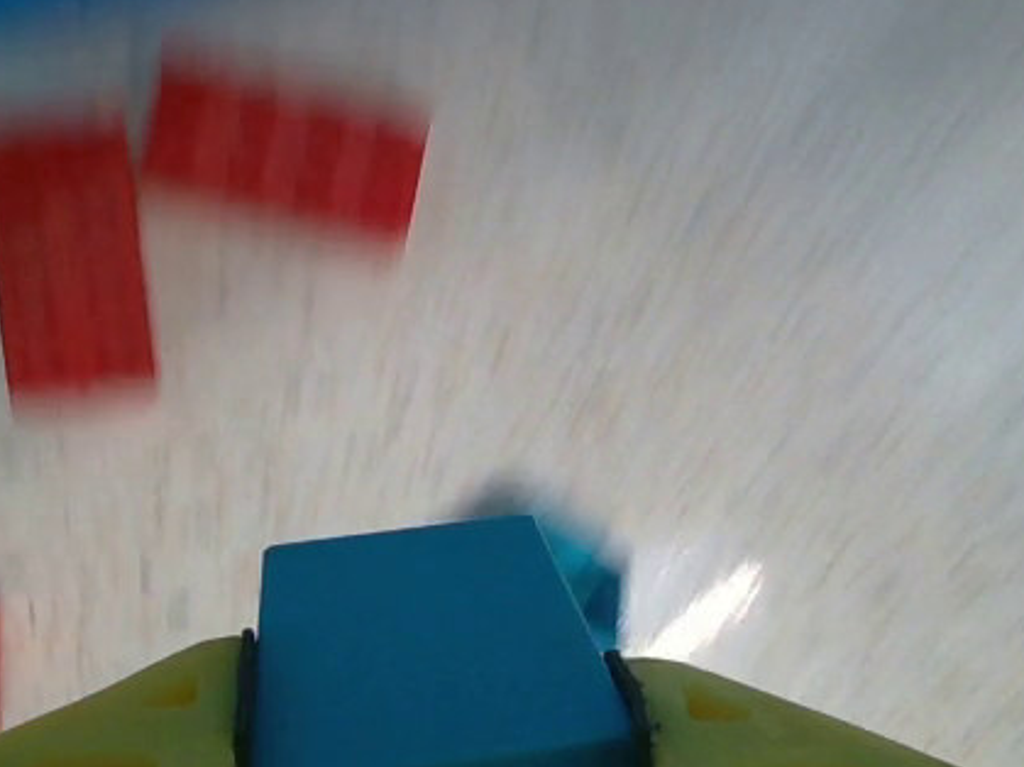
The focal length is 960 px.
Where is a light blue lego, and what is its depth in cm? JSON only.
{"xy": [443, 751], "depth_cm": 7.4}
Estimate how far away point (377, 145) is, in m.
0.23
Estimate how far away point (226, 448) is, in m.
0.23
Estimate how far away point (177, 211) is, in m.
0.23
